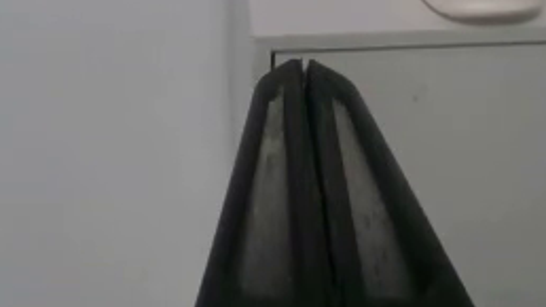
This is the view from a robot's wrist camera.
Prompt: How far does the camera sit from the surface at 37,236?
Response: Around 0.66 metres.

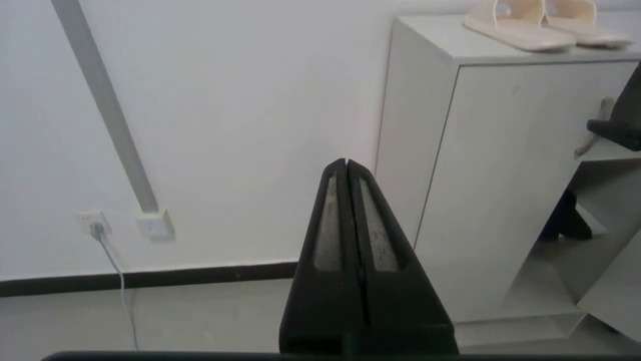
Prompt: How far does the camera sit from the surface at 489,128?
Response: Around 0.37 metres.

